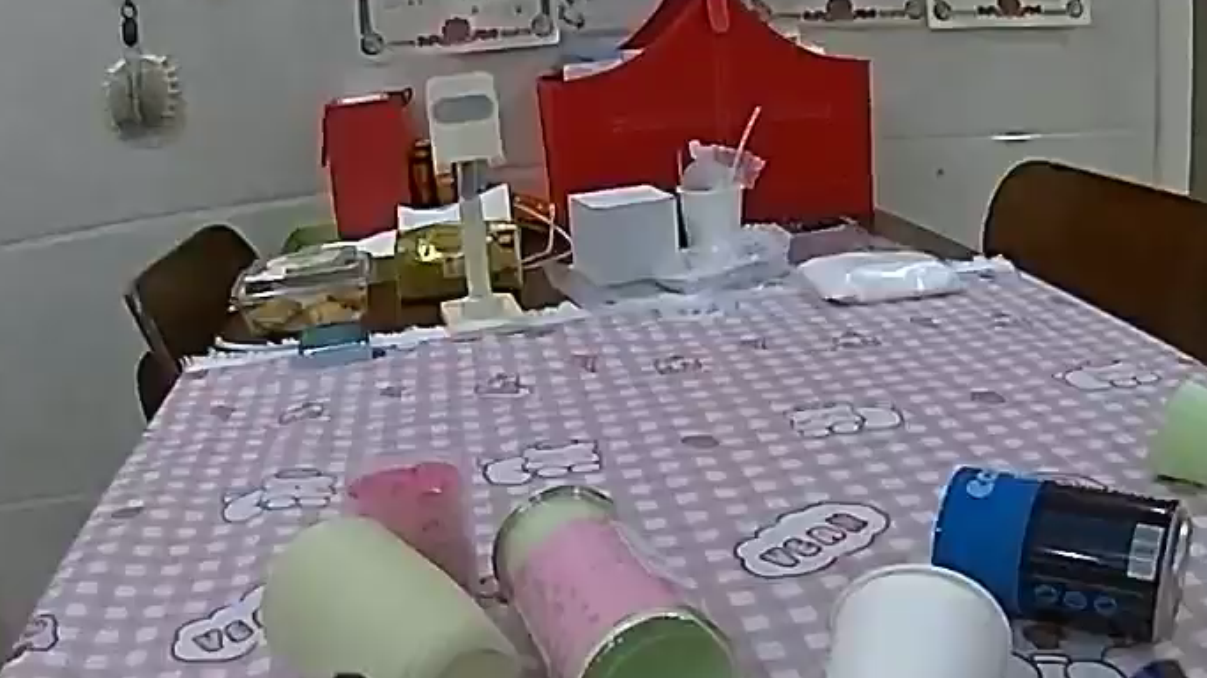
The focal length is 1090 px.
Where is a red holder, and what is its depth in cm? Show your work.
Location: (705, 62)
Edge pixels: (538, 80), (868, 80)
Apparent span = 868 - 538 = 330 px
Actual span ~ 41.6 cm
Depth = focal length * actual span / apparent span = 1090 * 41.6 / 330 = 137.4 cm
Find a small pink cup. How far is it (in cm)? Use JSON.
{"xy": [410, 500], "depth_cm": 49.3}
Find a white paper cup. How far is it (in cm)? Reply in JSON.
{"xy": [921, 636], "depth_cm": 38.0}
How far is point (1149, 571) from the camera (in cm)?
44.2
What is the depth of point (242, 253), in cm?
124.4
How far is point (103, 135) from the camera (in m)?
1.279
